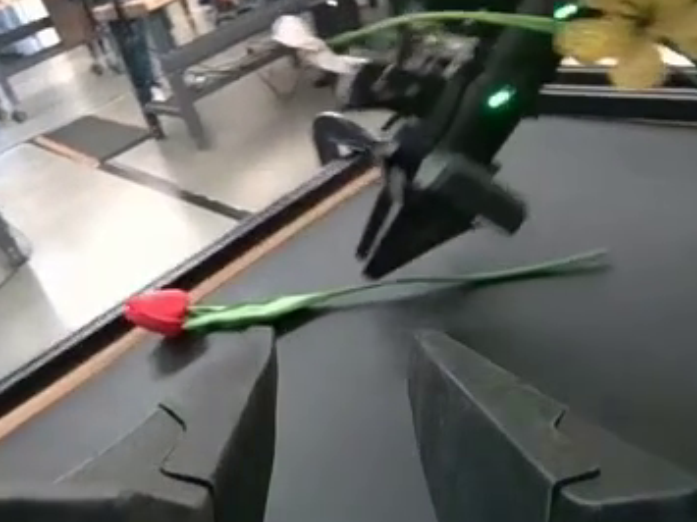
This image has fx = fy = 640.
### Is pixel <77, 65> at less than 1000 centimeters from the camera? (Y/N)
Y

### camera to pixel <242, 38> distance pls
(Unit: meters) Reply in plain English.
Pixel <242, 38> appears at a camera distance of 3.707 meters.

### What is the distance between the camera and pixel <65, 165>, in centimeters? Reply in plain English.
The depth of pixel <65, 165> is 424.0 centimeters.

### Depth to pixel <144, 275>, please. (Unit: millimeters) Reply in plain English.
The estimated depth of pixel <144, 275> from the camera is 2637 millimeters.

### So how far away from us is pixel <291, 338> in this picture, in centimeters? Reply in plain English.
Measured from the camera, pixel <291, 338> is 43.8 centimeters away.

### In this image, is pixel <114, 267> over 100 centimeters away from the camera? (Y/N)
Y

